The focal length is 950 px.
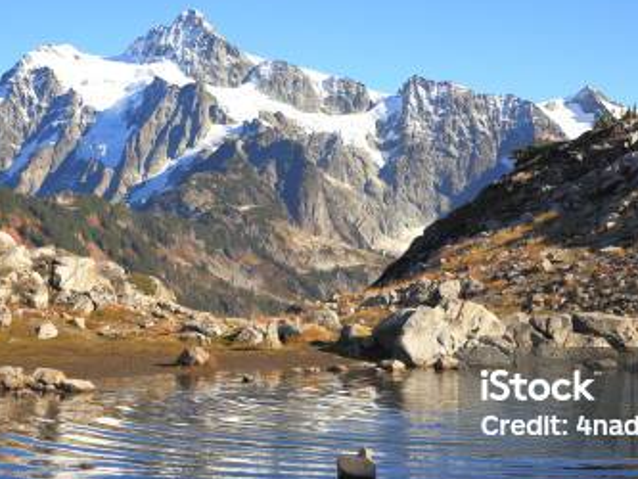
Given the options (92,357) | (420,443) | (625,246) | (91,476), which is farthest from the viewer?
(625,246)

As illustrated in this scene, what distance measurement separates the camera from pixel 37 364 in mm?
44281

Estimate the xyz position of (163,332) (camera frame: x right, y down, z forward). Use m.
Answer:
(-9.38, 5.65, 58.02)

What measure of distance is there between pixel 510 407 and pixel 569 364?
1561 centimetres

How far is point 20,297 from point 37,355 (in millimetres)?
9474

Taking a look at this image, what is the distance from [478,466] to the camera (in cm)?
2033

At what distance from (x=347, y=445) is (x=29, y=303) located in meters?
36.6

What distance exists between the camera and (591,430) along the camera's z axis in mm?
25345

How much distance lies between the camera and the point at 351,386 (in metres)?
39.1

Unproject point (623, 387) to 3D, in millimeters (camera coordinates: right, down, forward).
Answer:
(11605, 5658, 35814)

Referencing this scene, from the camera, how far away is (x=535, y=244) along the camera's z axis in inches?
2988

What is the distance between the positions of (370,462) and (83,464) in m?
6.41

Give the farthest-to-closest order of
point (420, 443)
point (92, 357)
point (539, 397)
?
point (92, 357) → point (539, 397) → point (420, 443)

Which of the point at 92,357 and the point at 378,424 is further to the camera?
the point at 92,357

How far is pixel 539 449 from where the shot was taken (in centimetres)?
2233

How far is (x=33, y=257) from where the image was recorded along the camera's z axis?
2422 inches

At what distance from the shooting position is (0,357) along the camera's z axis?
4530cm

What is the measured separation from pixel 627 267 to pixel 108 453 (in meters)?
47.8

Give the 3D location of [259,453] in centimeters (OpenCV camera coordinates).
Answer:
(-140, 504, 2239)

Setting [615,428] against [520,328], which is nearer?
[615,428]

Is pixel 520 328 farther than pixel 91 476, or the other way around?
pixel 520 328

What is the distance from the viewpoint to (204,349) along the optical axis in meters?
52.0

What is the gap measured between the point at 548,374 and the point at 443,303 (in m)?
12.6
